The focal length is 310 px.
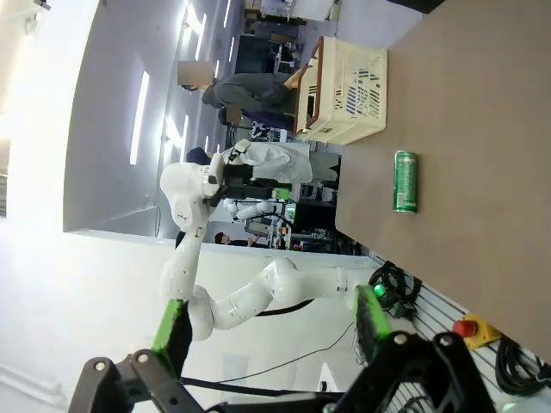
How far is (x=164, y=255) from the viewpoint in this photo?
189.5 cm

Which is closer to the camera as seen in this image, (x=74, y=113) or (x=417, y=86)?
(x=417, y=86)

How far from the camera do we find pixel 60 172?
174.3 centimetres

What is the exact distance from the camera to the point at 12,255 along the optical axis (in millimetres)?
1723

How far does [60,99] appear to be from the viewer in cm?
168.5

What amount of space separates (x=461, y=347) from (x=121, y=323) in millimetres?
2256

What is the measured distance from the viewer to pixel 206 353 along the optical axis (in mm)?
2004

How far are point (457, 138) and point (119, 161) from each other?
9.088 feet

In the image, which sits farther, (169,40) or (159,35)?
(169,40)

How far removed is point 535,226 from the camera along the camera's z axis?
0.306 m

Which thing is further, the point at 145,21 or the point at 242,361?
the point at 145,21

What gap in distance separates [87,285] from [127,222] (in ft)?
3.819

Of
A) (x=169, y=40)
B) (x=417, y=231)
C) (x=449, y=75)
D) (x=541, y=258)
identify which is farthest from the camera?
(x=169, y=40)

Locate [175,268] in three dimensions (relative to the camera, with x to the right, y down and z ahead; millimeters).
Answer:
(-274, 152, 805)

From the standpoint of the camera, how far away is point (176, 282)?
31.67 inches

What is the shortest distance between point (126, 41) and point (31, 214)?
5.499ft

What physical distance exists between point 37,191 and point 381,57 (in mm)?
2214

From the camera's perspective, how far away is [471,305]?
417 millimetres

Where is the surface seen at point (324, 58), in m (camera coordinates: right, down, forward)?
(0.130, -0.413, 0.759)

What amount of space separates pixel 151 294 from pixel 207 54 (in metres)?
4.093

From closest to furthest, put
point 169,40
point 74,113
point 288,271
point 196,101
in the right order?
point 288,271 → point 74,113 → point 169,40 → point 196,101

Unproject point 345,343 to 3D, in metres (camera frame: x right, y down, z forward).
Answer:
(0.524, 0.988, 2.145)

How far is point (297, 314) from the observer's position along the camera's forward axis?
6.779 ft
